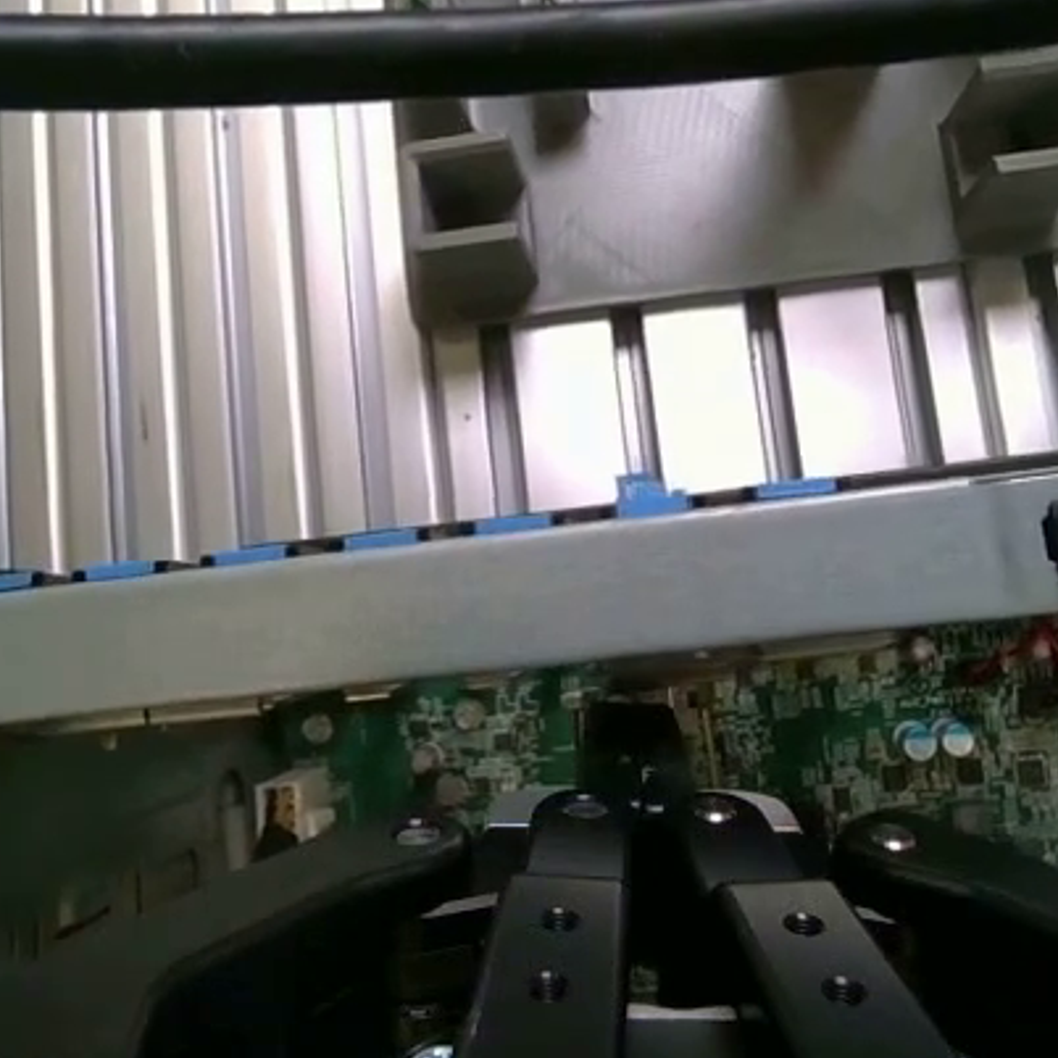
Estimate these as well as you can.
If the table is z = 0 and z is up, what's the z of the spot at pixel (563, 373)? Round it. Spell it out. Zero inches
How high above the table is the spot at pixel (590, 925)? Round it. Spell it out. Eight inches
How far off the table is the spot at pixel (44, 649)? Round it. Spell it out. Seven inches
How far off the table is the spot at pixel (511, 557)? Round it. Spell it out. Seven inches
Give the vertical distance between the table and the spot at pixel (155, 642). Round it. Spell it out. Seven inches
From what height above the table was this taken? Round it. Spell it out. Twelve inches
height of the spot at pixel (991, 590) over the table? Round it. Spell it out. Seven inches
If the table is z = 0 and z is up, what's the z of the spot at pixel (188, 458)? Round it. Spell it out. Zero inches
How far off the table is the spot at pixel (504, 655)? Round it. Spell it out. Seven inches
